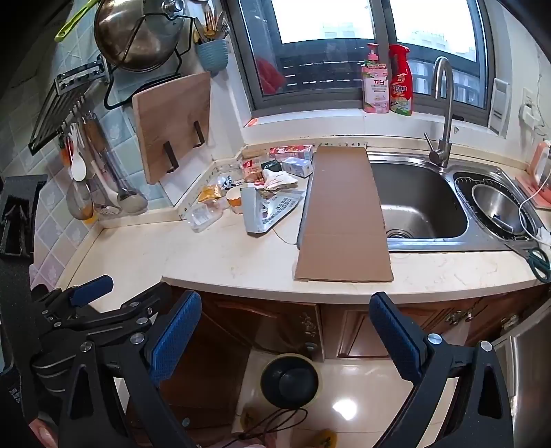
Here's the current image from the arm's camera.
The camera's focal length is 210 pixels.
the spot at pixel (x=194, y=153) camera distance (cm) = 61
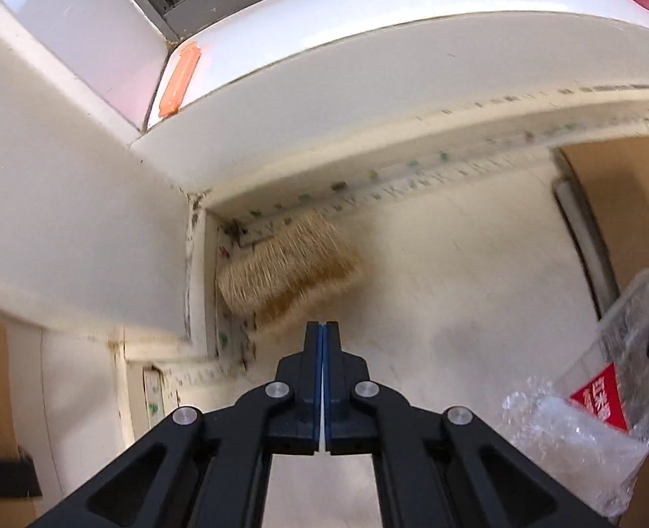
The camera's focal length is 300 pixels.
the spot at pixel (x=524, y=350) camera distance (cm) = 15
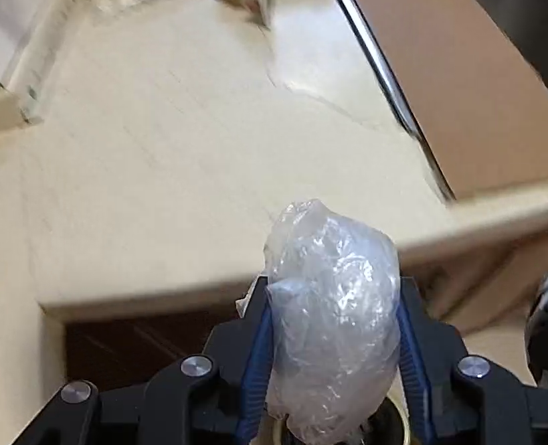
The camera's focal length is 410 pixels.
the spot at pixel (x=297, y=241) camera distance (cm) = 11
